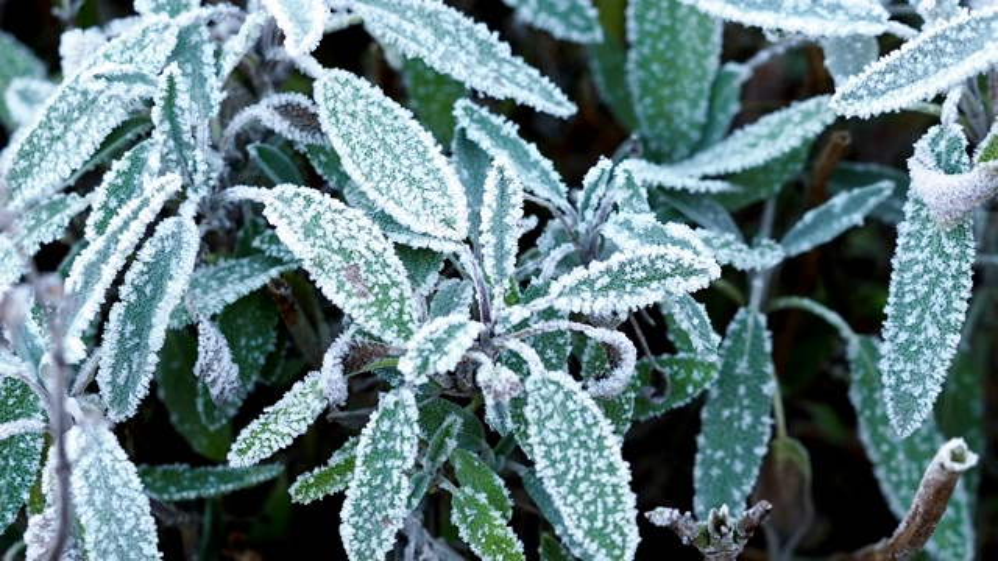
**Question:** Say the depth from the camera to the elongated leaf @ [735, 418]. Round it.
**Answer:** 47 cm

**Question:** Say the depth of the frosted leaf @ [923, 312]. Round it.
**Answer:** 42 cm

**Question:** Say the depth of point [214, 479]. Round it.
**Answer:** 46 cm

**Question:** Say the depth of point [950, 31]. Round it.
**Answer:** 42 cm

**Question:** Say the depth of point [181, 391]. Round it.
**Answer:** 48 cm

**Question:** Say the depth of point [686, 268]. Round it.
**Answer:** 40 cm

